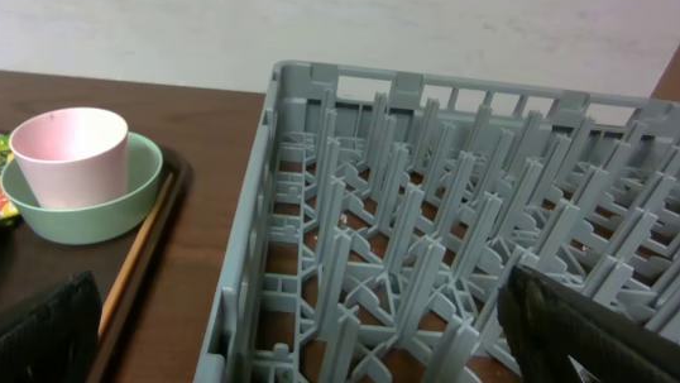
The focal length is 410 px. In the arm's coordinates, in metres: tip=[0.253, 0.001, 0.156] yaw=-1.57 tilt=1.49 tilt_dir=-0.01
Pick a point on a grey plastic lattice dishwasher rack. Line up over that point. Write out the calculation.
Grey plastic lattice dishwasher rack: pixel (405, 197)
Where the gripper would land: below the picture
Error right in the picture ≈ 0.080 m
Error up in the picture ≈ 0.161 m
Picture right, in the arm's axes = (cos(yaw), sin(yaw)) = (cos(-1.57), sin(-1.57)) = (0.001, -1.000)
Picture up, in the arm's axes = (-sin(yaw), cos(yaw)) = (1.000, 0.001)
Move = error right × picture right + error up × picture up = 0.080 × (0.001, -1.000) + 0.161 × (1.000, 0.001) = (0.161, -0.080) m
New position = tip + move = (0.253, 0.001) + (0.161, -0.080) = (0.414, -0.079) m
Distance to move = √(0.161² + (-0.080)²) = 0.180 m
Already lined up (within 0.02 m)? 0.180 ≥ 0.02, so no
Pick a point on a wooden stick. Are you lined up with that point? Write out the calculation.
Wooden stick: pixel (115, 293)
Where the gripper would land: below the picture
Error right in the picture ≈ -0.111 m
Error up in the picture ≈ 0.128 m
Picture right, in the arm's axes = (cos(yaw), sin(yaw)) = (cos(-1.57), sin(-1.57)) = (0.001, -1.000)
Picture up, in the arm's axes = (-sin(yaw), cos(yaw)) = (1.000, 0.001)
Move = error right × picture right + error up × picture up = -0.111 × (0.001, -1.000) + 0.128 × (1.000, 0.001) = (0.128, 0.111) m
New position = tip + move = (0.253, 0.001) + (0.128, 0.111) = (0.381, 0.112) m
Distance to move = √(0.128² + 0.111²) = 0.169 m
Lined up (within 0.02 m)? 0.169 ≥ 0.02, so no
